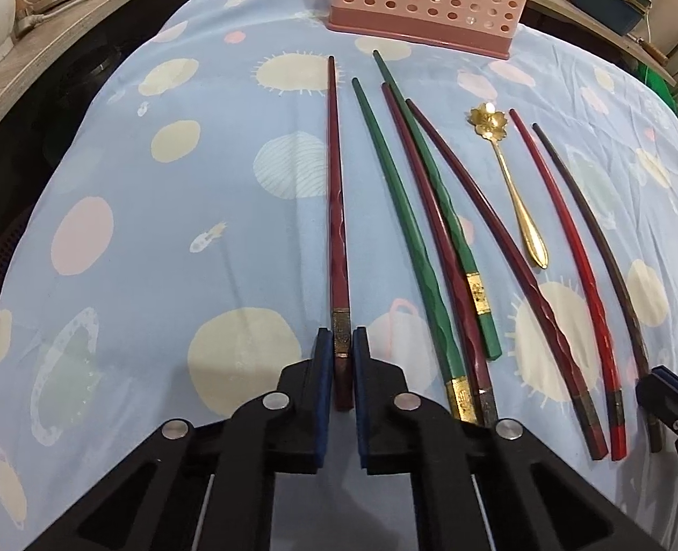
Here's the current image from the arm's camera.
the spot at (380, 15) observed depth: 0.225m.
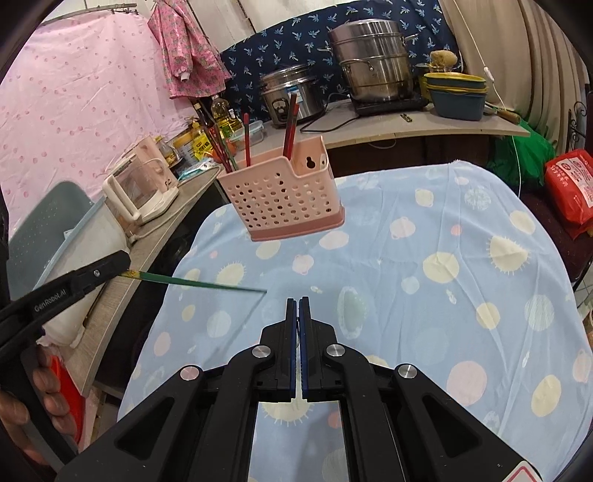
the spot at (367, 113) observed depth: 0.685m.
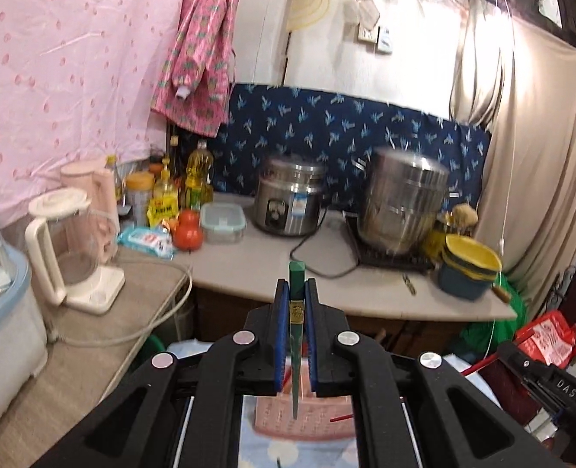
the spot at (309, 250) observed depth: 0.884m.
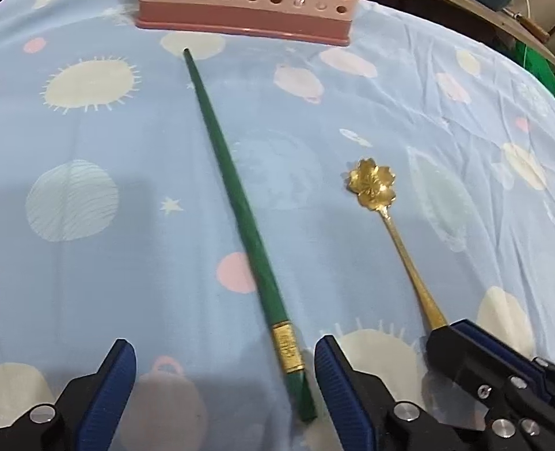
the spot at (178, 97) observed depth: 0.199m.
